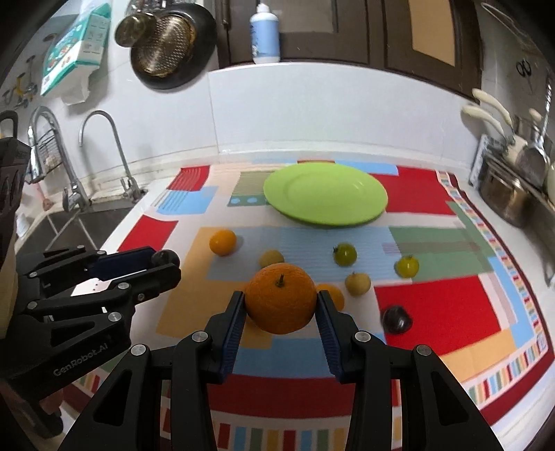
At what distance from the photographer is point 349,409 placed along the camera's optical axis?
13.0cm

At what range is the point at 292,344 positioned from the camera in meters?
0.183

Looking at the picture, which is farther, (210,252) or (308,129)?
(308,129)

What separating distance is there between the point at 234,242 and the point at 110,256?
0.165m

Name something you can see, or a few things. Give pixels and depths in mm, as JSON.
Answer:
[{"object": "cloth", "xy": [434, 305], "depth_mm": 194}]

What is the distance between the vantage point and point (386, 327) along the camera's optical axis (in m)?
0.176

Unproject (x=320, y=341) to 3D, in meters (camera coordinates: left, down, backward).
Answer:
(-0.037, 0.097, -0.183)

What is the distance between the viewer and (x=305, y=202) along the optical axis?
1.153 feet

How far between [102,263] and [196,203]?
0.923 ft

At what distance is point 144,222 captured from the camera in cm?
32.7

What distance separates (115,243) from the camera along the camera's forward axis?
0.997 feet

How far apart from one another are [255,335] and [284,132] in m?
0.418

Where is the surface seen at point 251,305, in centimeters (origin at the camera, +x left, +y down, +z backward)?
(1.5, 3.4, -10.5)

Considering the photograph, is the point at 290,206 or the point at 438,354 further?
the point at 290,206

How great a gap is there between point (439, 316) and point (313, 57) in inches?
21.72

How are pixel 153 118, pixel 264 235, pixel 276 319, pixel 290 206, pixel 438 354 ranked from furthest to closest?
pixel 153 118
pixel 290 206
pixel 264 235
pixel 438 354
pixel 276 319

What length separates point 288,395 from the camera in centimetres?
14.6

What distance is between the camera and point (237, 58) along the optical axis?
1.201ft
